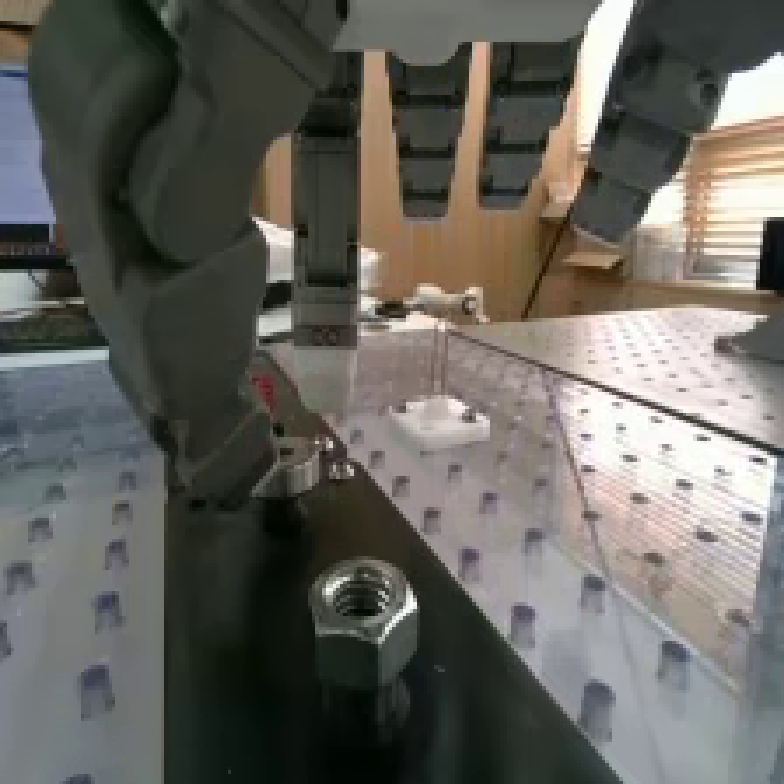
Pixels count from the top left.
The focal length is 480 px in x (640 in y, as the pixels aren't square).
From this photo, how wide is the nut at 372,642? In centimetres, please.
1.8 centimetres.
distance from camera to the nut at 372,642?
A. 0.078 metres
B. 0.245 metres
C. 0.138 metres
A
